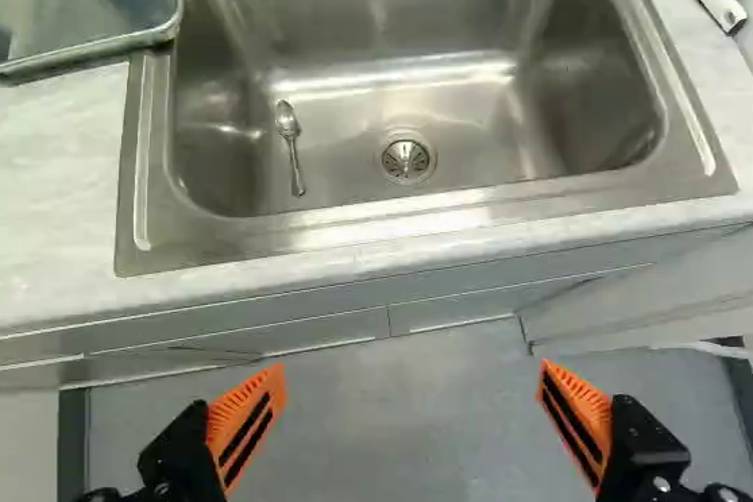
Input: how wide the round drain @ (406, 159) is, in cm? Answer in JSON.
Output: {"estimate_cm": 9.4}
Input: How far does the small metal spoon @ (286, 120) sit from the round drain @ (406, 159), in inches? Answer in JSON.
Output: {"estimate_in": 8.5}
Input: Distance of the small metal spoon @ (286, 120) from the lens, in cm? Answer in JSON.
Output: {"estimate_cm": 55.7}
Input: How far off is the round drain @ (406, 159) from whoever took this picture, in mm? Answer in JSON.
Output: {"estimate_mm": 576}
